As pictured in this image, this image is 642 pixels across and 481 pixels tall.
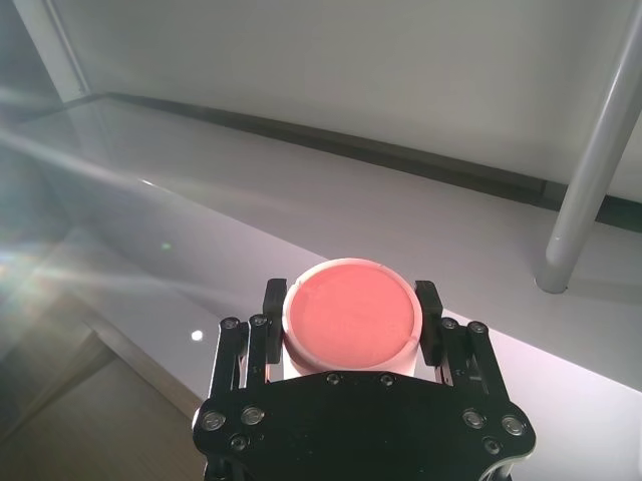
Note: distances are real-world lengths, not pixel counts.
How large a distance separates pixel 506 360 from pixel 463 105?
0.51 meters

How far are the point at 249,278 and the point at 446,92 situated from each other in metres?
0.65

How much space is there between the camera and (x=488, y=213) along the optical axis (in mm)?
843

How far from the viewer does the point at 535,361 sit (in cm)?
58.7

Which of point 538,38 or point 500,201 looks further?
point 500,201

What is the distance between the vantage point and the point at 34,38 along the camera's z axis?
1550mm

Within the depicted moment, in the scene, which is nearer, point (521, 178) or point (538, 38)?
point (538, 38)

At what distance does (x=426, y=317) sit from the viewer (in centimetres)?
16.0

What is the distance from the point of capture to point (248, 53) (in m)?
1.08

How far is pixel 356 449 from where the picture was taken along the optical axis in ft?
0.32

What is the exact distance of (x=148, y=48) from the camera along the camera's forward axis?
134.3cm

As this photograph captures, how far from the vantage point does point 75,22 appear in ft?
4.99

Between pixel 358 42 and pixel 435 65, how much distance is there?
0.612 ft

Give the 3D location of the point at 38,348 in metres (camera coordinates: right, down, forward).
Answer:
(-1.121, 0.407, 1.541)

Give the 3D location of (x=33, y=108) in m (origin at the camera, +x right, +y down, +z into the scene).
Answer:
(-1.210, -0.570, 1.635)

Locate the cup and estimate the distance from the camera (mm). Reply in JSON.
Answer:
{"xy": [350, 319], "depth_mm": 155}

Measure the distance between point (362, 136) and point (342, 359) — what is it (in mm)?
941

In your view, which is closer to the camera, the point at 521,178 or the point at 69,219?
the point at 521,178
